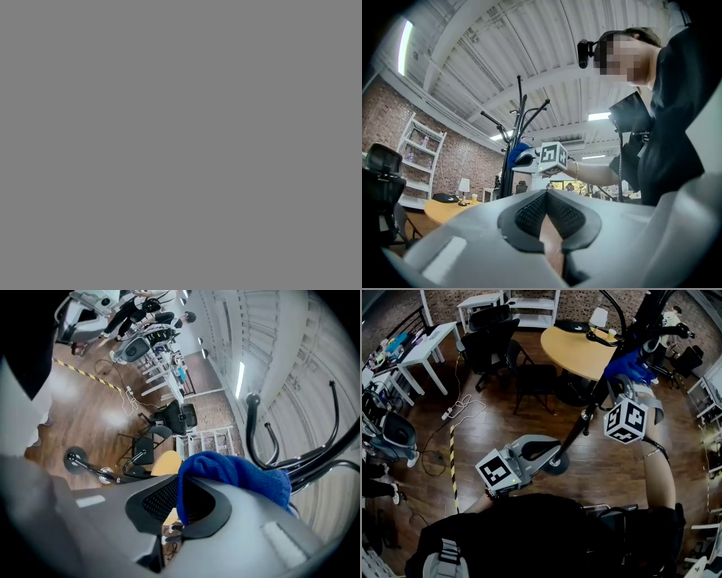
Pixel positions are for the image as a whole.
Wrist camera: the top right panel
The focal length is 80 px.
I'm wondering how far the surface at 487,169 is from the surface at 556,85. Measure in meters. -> approx. 3.715 meters
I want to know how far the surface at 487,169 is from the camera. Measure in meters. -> approx. 3.014 meters
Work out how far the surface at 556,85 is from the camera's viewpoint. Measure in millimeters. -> approx. 1536 millimeters
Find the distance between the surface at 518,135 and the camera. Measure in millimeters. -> approx. 374 millimeters
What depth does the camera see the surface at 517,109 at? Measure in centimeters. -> approx. 213.5 centimeters
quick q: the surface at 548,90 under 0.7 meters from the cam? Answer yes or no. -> no
